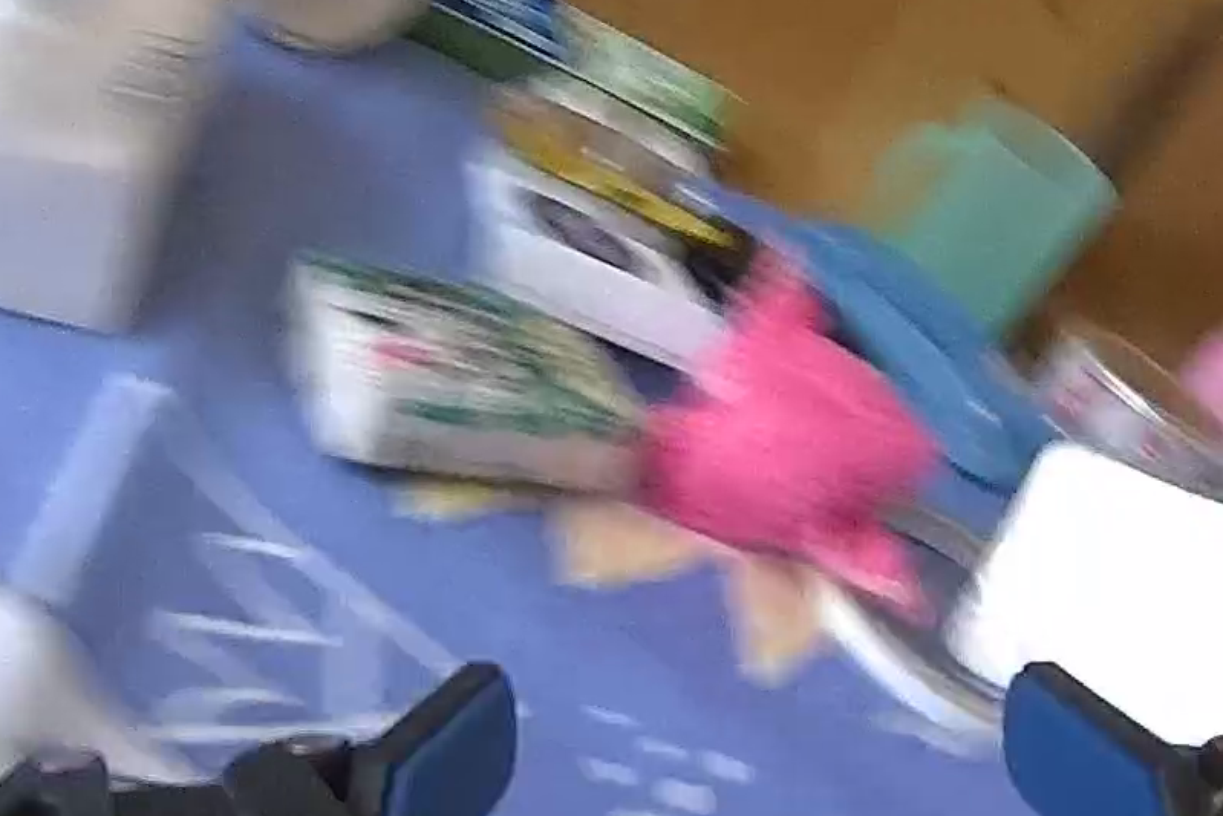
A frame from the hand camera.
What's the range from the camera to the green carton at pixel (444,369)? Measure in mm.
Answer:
I'd say 223 millimeters.
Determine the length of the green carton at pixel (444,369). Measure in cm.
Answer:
That's around 8.1 centimeters.
